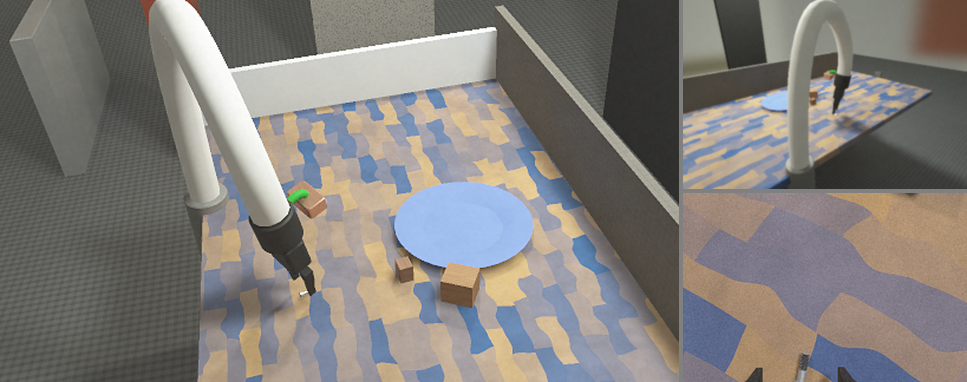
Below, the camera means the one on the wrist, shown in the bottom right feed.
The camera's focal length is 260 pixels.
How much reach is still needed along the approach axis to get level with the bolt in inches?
0.5 inches.
